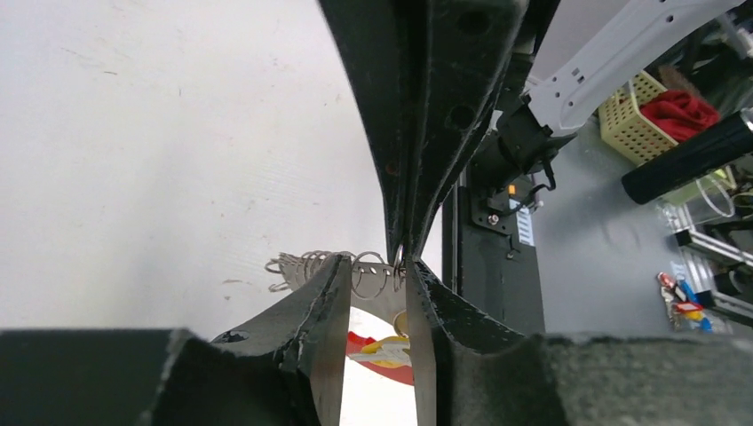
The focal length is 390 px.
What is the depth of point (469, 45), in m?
0.102
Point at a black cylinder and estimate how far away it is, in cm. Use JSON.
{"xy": [720, 144], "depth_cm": 63.2}
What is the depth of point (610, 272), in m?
0.631
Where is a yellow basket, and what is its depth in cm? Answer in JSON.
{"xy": [631, 133], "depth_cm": 76.8}
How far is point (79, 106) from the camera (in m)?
0.381
